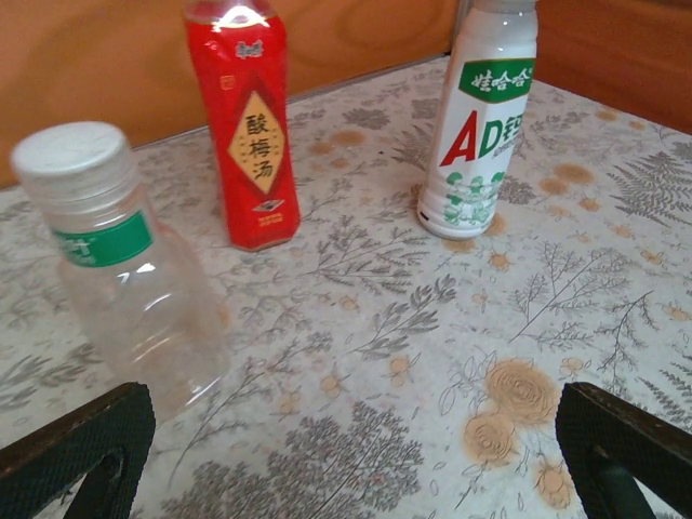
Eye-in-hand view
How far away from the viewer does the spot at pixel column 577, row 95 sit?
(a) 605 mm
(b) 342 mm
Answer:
a
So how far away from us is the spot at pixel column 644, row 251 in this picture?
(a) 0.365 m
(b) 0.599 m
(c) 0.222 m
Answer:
a
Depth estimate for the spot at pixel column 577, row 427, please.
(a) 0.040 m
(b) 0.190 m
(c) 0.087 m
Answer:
c
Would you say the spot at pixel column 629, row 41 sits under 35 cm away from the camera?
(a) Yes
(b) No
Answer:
b
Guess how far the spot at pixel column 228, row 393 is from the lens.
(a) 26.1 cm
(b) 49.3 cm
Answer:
a
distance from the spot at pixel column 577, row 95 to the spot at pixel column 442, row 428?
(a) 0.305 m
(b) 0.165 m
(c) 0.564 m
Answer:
c
